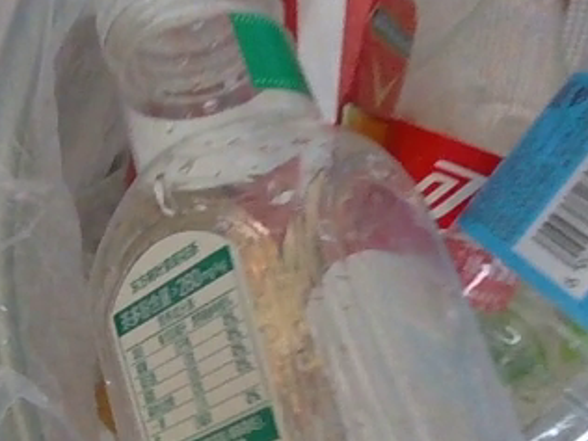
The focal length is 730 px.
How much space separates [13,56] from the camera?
0.138 meters

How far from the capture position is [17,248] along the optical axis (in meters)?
0.134

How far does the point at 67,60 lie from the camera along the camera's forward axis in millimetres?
149

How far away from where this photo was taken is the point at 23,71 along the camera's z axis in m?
0.138
